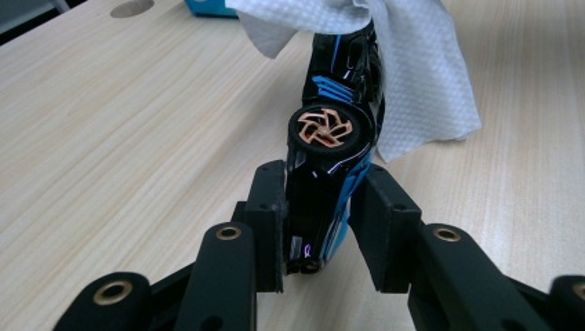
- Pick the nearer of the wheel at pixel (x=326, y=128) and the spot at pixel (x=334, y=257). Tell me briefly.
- The wheel at pixel (x=326, y=128) sits closer.
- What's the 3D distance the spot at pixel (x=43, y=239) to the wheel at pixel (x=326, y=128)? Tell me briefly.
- Estimated: 166 mm.
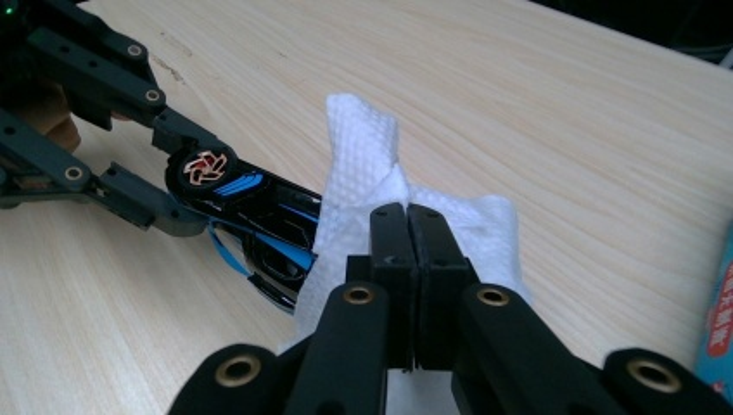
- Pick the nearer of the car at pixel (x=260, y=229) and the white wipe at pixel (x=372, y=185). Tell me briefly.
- The white wipe sits closer.
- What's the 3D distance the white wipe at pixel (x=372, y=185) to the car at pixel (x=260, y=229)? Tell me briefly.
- Estimated: 50 mm.
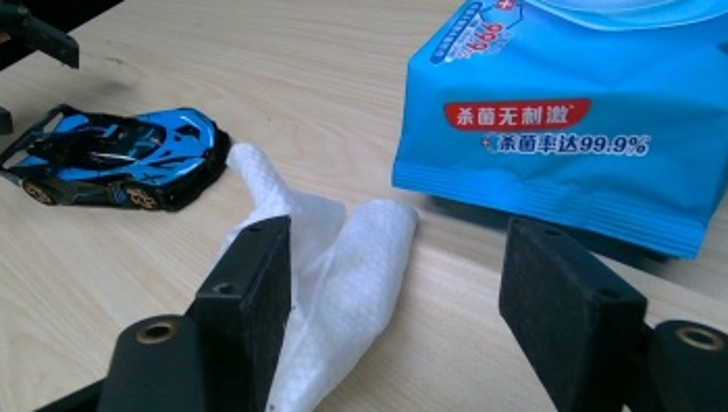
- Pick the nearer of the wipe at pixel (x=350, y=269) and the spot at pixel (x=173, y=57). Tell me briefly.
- The wipe at pixel (x=350, y=269) sits closer.
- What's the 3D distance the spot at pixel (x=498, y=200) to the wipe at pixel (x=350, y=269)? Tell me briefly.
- Estimated: 61 mm.
